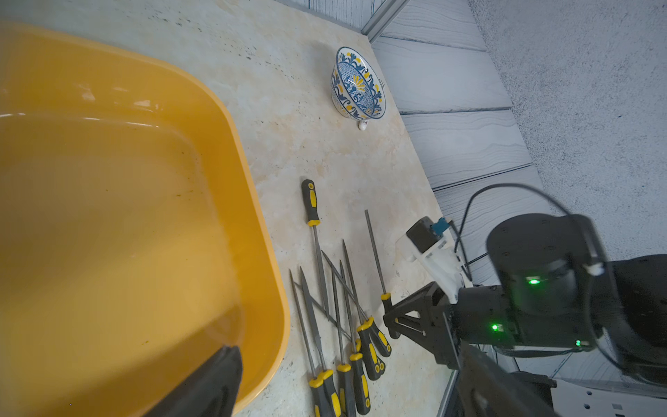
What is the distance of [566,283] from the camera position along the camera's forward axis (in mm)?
161

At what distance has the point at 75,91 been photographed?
0.167m

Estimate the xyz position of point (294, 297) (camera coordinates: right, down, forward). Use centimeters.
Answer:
(-5.3, 8.8, 27.3)

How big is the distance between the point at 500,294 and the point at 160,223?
0.318 metres

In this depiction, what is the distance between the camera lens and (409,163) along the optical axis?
589mm

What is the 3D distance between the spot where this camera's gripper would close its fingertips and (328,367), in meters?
0.219

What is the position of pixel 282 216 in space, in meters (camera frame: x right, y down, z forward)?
(-0.071, -0.001, 0.293)

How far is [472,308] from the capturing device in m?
0.237

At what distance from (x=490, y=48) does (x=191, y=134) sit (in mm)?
652

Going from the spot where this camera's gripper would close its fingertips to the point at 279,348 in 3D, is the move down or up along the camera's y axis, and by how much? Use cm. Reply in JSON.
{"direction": "down", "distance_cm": 4.3}

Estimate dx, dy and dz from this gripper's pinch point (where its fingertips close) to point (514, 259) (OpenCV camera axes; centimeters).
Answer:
(12.5, -2.3, 7.2)

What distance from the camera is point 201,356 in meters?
0.193

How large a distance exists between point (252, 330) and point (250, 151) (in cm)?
19.0

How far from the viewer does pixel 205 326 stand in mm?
200

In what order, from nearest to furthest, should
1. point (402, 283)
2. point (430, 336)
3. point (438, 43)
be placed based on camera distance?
1. point (430, 336)
2. point (402, 283)
3. point (438, 43)

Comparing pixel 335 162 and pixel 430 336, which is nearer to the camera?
pixel 430 336

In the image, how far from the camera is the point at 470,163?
2.049 feet

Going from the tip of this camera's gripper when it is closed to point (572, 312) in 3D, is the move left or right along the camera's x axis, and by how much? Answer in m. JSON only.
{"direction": "right", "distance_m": 0.176}

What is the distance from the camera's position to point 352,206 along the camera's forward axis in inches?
15.44

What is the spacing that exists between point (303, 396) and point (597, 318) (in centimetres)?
26.6

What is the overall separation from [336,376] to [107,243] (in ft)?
0.848

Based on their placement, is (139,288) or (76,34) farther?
(76,34)

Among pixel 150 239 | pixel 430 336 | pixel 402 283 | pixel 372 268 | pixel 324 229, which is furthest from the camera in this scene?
pixel 402 283

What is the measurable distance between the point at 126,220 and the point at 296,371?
20.6cm

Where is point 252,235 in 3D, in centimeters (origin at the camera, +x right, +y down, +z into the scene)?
(-7.6, 1.4, 20.3)

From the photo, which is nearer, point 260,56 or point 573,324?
point 573,324

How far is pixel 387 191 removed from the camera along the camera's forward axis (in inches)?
18.95
